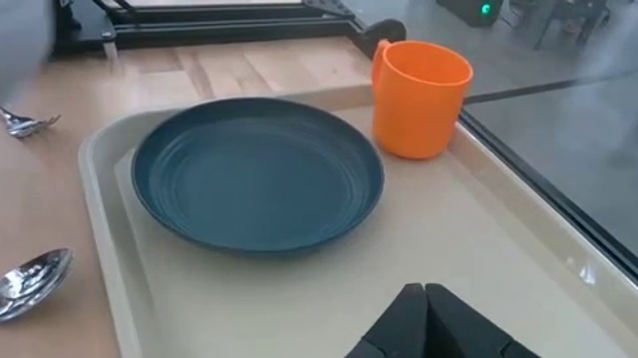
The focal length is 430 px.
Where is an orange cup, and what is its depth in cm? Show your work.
Position in the image: (420, 120)
Edges: (394, 153), (430, 44)
Size in the image = sqrt((430 - 394)^2 + (153 - 44)^2) = 115 px
Real size ≈ 11.5 cm
Depth = focal length * real size / size in the image = 430 * 11.5 / 115 = 43.0 cm
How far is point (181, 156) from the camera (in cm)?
36.2
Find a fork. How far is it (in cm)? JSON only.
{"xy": [24, 125], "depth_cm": 37.4}
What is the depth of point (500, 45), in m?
3.114
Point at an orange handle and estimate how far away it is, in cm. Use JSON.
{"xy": [385, 44], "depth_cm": 42.8}
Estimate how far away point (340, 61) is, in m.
0.575
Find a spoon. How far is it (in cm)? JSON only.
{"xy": [32, 280], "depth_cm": 26.1}
